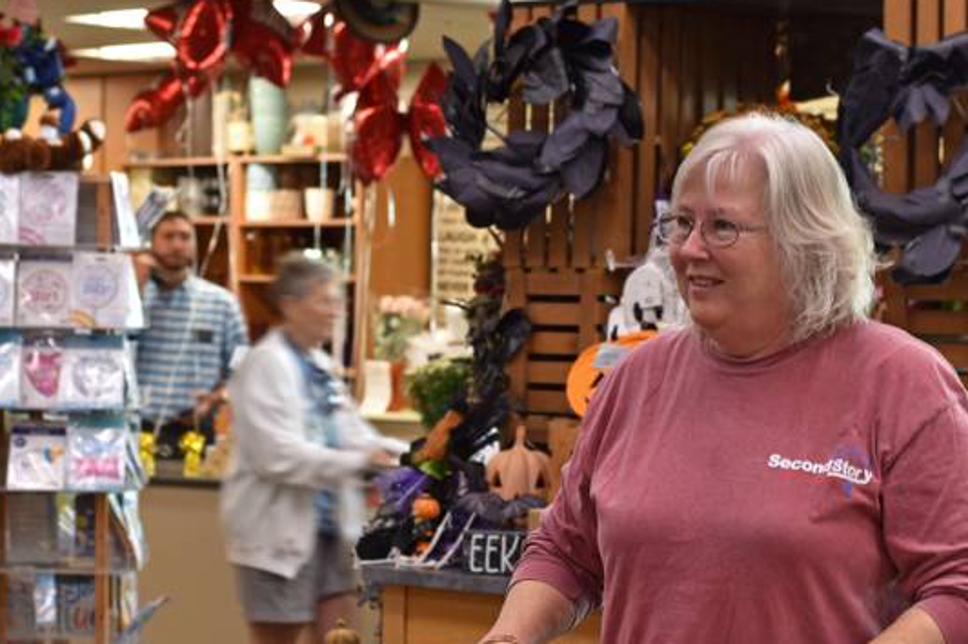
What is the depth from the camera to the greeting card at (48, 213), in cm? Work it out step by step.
Edge pixels: (48, 172), (48, 247)
Real size parallel to the image plane ≈ 23.2 cm
Size in pixels = 247 - 172 = 75 px
Focal length ≈ 2410 px
Depth = focal length × real size / size in pixels = 2410 × 23.2 / 75 = 745.5 cm
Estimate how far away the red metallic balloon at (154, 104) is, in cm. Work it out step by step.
Edge pixels: (124, 124), (182, 89)
Real size parallel to the image plane ≈ 26.9 cm
Size in pixels = √((182 - 124)² + (124 - 89)²) = 68 px
Depth = focal length × real size / size in pixels = 2410 × 26.9 / 68 = 953.4 cm
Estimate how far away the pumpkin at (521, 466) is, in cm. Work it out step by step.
Edge pixels: (519, 422), (519, 499)
Real size parallel to the image plane ≈ 16.8 cm
Size in pixels = 499 - 422 = 77 px
Depth = focal length × real size / size in pixels = 2410 × 16.8 / 77 = 525.8 cm
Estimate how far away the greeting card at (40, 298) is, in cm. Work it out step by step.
Edge pixels: (44, 260), (44, 328)
Real size parallel to the image plane ≈ 21.1 cm
Size in pixels = 328 - 260 = 68 px
Depth = focal length × real size / size in pixels = 2410 × 21.1 / 68 = 747.8 cm
